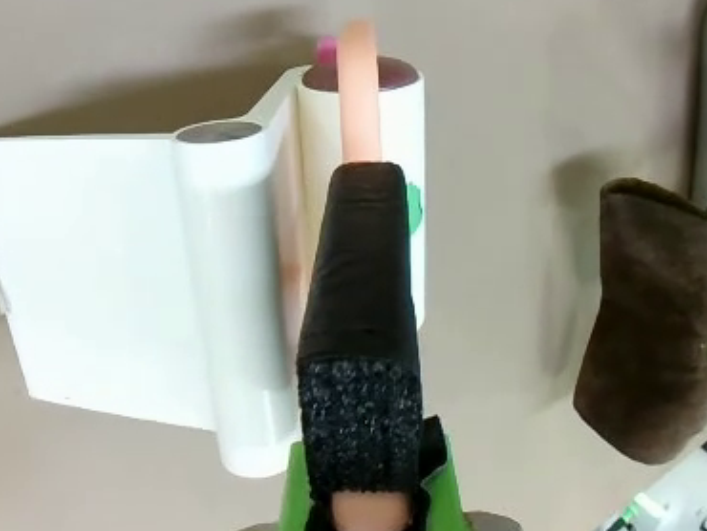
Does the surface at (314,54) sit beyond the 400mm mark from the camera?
no
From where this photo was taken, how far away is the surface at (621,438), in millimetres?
around 395mm
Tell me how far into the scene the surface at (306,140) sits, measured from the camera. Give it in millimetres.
around 216mm
